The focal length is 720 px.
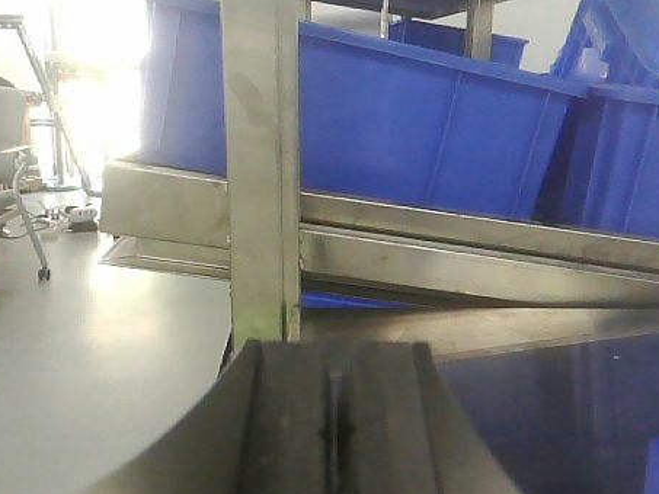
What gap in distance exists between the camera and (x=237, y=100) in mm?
602

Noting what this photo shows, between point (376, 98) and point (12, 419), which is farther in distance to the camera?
point (12, 419)

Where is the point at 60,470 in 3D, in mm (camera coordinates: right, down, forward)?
(-591, 491, 1602)

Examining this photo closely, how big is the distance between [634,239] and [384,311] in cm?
26.5

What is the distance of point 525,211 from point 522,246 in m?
0.094

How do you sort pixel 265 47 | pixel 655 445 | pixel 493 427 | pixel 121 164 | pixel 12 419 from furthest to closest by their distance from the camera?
pixel 12 419
pixel 121 164
pixel 265 47
pixel 493 427
pixel 655 445

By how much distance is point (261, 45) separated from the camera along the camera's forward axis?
1.936 feet

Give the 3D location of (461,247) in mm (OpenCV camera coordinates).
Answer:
(125, 1, 683)

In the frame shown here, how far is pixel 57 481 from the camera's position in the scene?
61.34 inches

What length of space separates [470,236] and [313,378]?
621mm

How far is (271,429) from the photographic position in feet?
0.290

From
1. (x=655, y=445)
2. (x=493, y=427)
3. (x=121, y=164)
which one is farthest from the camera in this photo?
(x=121, y=164)

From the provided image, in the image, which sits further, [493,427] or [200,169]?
[200,169]

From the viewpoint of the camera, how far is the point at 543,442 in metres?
0.445

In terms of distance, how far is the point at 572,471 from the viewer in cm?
41.5

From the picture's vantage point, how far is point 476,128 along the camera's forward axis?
2.473 feet

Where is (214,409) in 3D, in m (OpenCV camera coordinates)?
(-0.015, 0.021, 0.092)

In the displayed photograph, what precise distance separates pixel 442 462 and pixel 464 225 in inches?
24.98

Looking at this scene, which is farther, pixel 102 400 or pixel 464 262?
pixel 102 400

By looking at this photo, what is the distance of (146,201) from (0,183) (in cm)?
232.6

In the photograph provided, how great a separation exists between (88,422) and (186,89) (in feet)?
4.389

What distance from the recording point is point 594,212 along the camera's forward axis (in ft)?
2.433

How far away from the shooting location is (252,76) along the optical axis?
59.7 cm
